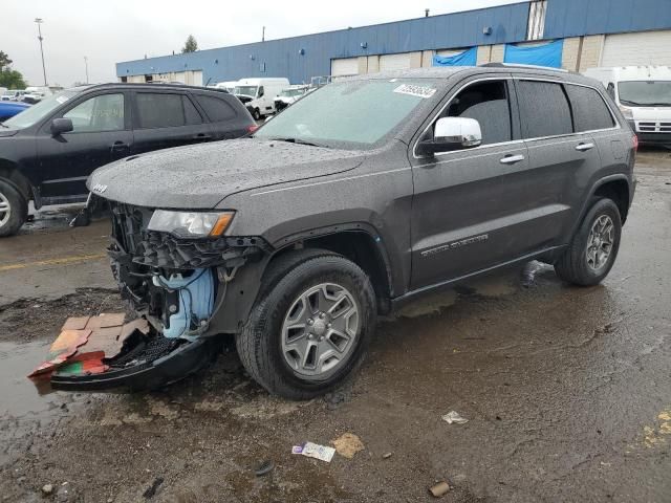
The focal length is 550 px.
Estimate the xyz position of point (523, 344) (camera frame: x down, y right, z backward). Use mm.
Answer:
(653, 1324, -3875)

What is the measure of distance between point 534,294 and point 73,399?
12.2 ft

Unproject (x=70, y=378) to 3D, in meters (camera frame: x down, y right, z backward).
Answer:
(0.64, -1.33, -2.76)

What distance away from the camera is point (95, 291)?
4.69m

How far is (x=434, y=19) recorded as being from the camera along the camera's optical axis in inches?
1287

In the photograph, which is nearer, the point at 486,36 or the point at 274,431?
the point at 274,431

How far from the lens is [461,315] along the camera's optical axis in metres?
4.36

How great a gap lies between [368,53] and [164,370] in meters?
37.6

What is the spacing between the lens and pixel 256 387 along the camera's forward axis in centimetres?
321

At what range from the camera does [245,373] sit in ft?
11.0

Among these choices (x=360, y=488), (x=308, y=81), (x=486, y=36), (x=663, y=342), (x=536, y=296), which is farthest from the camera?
(x=308, y=81)

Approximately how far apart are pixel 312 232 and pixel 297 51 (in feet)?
146

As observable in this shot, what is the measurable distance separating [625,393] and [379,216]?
5.87ft

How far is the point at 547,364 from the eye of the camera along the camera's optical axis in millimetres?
3586

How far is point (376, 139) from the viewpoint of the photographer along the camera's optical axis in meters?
3.34

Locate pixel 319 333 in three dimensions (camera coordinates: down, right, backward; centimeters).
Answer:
(45, -9, -302)

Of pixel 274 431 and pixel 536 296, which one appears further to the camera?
pixel 536 296

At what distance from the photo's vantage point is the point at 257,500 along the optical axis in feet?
7.67

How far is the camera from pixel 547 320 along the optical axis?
431 centimetres

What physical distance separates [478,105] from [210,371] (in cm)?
253

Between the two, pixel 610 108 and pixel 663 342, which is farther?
pixel 610 108

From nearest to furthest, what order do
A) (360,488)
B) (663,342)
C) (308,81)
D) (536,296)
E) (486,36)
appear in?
(360,488) < (663,342) < (536,296) < (486,36) < (308,81)

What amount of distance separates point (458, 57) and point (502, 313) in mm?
29527
